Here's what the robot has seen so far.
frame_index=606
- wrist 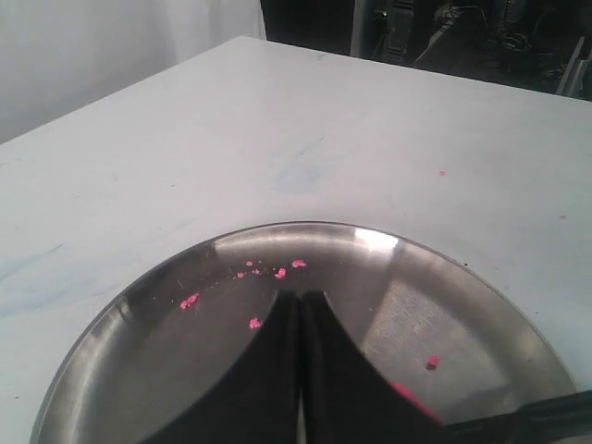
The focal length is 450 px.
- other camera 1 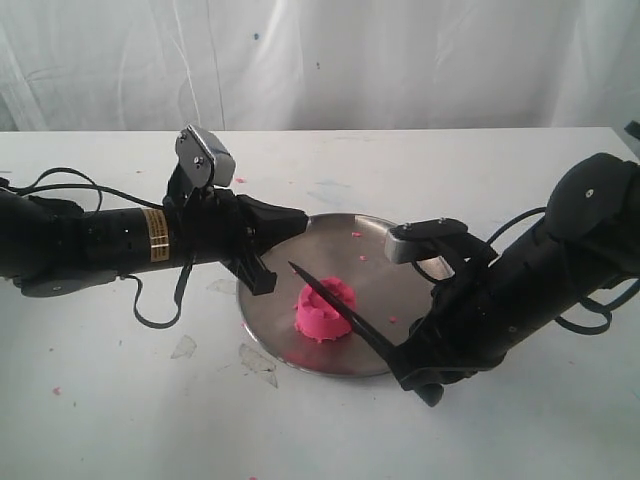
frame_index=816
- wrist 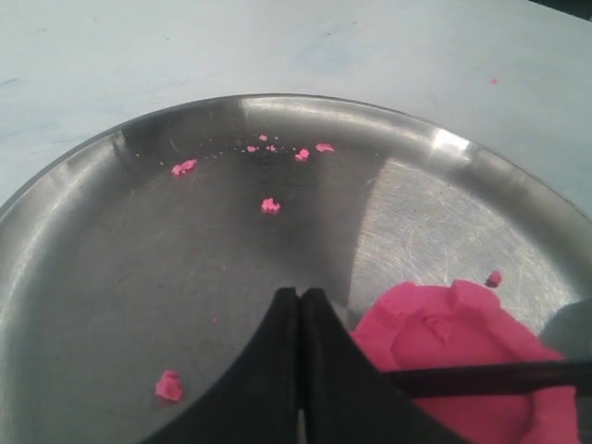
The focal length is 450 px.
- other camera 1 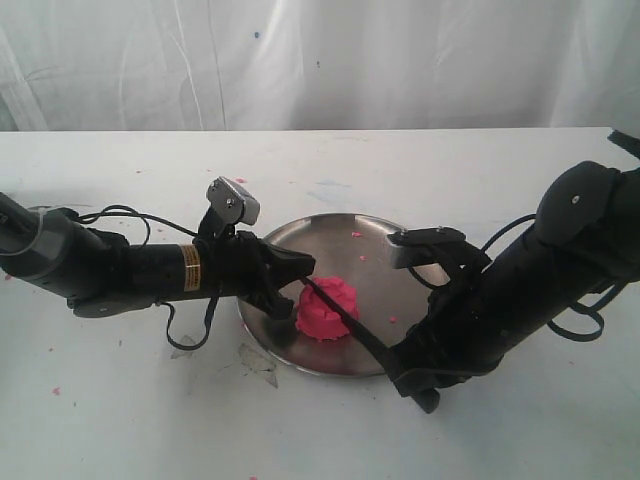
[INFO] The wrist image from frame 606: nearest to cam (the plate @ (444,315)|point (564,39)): The plate @ (444,315).
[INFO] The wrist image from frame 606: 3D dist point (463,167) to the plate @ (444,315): 19 cm.
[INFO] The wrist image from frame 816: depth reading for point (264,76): 30 cm.
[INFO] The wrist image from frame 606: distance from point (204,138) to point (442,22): 283 cm.
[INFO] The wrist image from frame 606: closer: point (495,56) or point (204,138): Point (204,138).
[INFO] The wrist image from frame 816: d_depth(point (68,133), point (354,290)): 4 cm.
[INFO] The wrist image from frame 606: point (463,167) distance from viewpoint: 42 cm.
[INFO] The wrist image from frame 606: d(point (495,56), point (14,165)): 281 cm.
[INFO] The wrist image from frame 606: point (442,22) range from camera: 289 cm.
